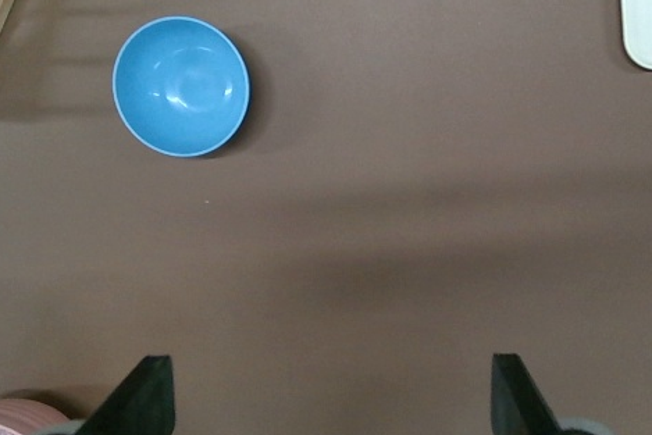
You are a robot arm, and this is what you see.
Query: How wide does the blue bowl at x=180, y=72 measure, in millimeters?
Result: ~132 millimeters
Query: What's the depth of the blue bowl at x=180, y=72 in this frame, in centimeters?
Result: ~55.2 centimeters
